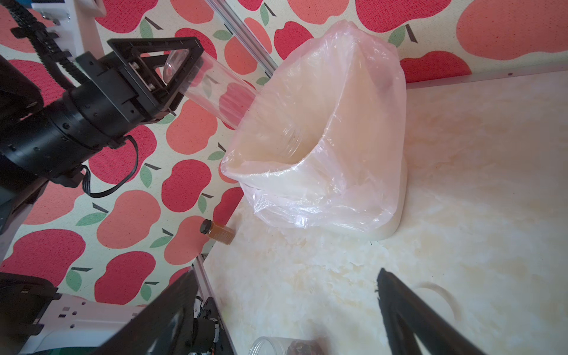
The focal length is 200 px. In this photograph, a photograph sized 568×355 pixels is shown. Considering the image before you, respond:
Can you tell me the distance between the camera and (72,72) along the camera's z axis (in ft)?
0.579

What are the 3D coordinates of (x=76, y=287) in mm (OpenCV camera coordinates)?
(-630, 325, 598)

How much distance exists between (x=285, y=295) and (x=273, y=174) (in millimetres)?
337

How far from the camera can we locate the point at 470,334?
0.243 metres

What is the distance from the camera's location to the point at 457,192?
32.2cm

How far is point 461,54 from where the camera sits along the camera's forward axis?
409mm

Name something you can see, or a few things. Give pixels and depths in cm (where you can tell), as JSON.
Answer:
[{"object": "cream bin", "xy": [397, 215]}, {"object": "small amber bottle", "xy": [216, 232], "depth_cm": 64.4}]

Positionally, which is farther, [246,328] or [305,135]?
[246,328]

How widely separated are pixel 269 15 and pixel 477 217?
2.265ft

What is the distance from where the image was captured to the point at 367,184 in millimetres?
208

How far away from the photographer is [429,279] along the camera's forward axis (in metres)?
0.294

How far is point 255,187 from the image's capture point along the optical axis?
0.263m

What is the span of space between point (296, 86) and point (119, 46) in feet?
0.793

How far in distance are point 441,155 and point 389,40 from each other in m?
0.293

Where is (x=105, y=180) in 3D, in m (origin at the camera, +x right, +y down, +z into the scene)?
(-0.534, 0.024, 0.588)

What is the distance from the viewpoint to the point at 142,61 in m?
0.168

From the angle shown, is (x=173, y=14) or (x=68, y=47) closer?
(x=68, y=47)
